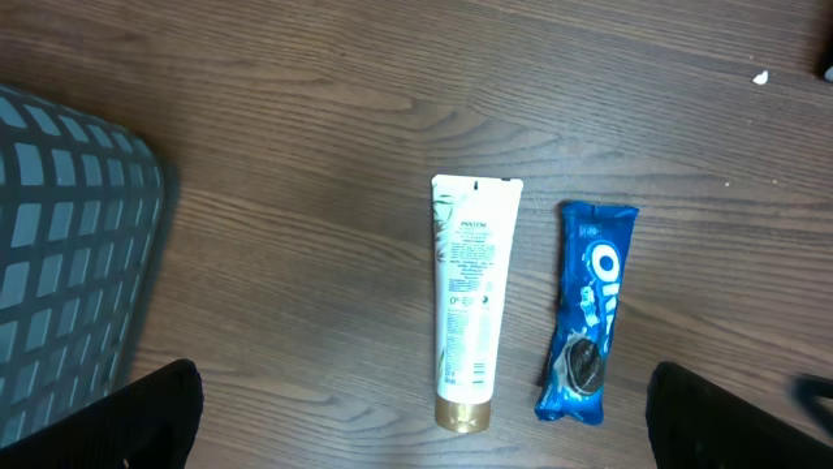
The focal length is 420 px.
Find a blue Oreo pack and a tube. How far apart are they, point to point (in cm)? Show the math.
Blue Oreo pack: at (596, 226), depth: about 34.5 cm
Tube: at (475, 201), depth: about 36.3 cm
Gap across the image: about 9.9 cm
Depth gap = 36.3 - 34.5 = 1.8 cm
Distance = sqrt(gap across the image^2 + depth gap^2) = sqrt(9.9^2 + 1.8^2) = 10.1 cm
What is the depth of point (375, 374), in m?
0.401
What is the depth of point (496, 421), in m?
0.397
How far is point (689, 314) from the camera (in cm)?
37.2
